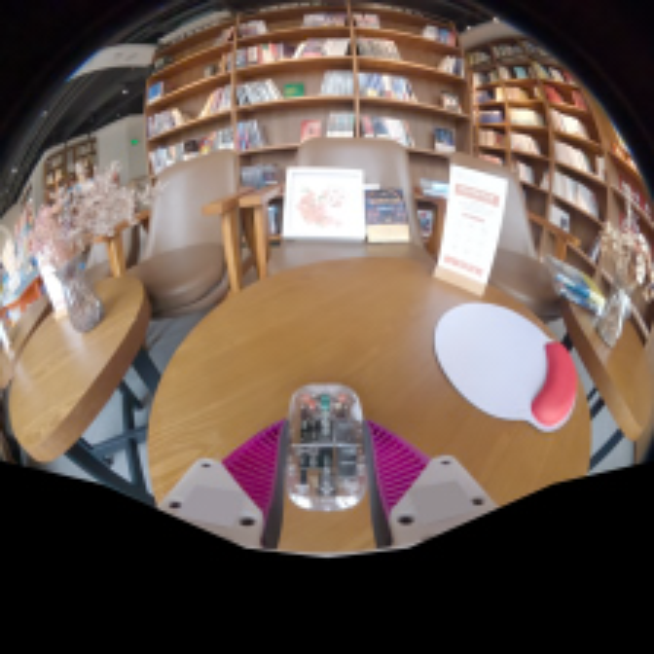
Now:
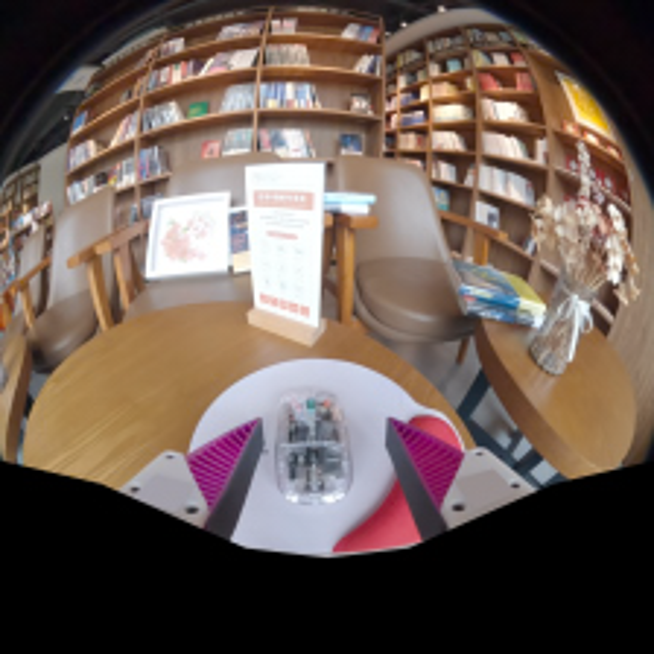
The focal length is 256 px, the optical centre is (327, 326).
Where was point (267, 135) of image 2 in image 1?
[369, 122]
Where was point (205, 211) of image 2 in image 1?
[340, 184]
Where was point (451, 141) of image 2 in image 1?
[527, 144]
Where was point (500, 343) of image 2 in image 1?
[579, 318]
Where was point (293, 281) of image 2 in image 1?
[475, 250]
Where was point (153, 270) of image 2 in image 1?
[290, 230]
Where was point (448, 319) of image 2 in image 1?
[540, 301]
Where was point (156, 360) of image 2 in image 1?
[369, 292]
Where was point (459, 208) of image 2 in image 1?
[536, 208]
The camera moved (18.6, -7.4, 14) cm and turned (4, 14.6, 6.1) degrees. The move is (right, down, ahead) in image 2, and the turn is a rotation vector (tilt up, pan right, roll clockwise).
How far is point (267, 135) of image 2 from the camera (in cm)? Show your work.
Same point in image 1: (369, 122)
Lens distortion: too large to triangulate
Estimated depth ≈ 130.4 cm
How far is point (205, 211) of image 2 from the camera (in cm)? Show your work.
Same point in image 1: (340, 184)
Lens distortion: too large to triangulate
Estimated depth ≈ 73.0 cm
